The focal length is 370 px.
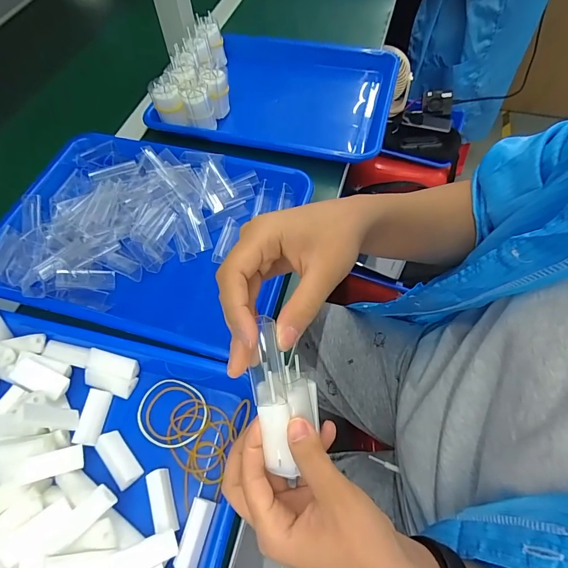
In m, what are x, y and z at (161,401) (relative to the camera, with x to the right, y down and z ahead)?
(-0.112, 0.108, 0.338)

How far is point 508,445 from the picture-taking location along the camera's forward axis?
0.256 metres

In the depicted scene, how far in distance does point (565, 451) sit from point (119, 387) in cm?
33.5

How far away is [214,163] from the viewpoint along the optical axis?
17.53 inches

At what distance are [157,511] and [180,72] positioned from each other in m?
0.512

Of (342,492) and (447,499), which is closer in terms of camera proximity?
(342,492)

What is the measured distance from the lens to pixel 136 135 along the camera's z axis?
56.2 cm

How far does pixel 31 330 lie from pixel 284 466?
28.0 cm

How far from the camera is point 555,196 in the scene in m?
0.251

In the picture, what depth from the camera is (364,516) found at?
0.211 meters

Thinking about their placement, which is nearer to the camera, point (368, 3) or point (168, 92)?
point (168, 92)

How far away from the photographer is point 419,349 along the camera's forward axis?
47.0cm

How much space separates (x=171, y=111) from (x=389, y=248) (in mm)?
366

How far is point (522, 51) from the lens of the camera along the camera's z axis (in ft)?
3.306

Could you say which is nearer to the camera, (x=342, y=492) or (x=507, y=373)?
(x=342, y=492)

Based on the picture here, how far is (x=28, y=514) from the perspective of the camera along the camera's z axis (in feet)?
0.885

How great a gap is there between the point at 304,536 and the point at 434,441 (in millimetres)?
216

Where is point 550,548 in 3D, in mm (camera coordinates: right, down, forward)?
(133, 131, 184)

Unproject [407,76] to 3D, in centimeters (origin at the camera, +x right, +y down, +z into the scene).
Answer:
(32.4, -54.5, 97.3)

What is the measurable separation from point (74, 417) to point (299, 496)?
202 mm

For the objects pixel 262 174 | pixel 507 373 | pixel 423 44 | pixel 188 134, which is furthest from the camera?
pixel 423 44

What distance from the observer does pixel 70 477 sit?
0.289 meters

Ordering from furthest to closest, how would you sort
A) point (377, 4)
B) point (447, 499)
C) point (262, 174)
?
point (377, 4), point (262, 174), point (447, 499)
